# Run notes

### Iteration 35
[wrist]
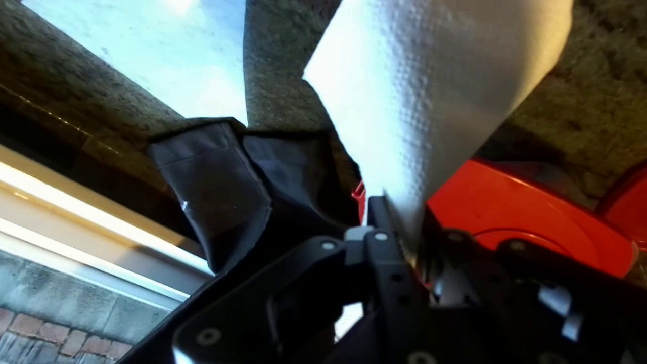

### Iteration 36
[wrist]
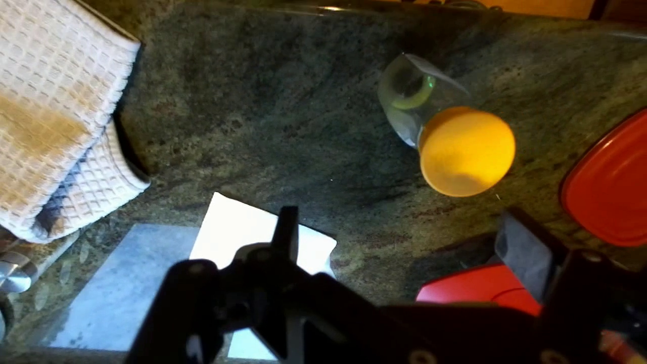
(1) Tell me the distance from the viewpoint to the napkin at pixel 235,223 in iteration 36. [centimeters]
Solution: approximately 44.8 cm
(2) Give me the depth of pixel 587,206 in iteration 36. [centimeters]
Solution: approximately 41.6 cm
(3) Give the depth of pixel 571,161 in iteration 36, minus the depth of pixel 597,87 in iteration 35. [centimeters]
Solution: 15.8 cm
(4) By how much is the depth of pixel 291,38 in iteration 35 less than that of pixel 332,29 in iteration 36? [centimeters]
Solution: 9.1 cm
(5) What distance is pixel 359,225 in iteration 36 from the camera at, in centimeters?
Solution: approximately 44.7 cm
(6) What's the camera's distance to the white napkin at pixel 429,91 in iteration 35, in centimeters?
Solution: approximately 13.8 cm
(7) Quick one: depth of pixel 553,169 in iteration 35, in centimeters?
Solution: approximately 30.6 cm
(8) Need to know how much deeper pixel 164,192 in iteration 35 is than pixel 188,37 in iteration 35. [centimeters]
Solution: approximately 19.8 cm
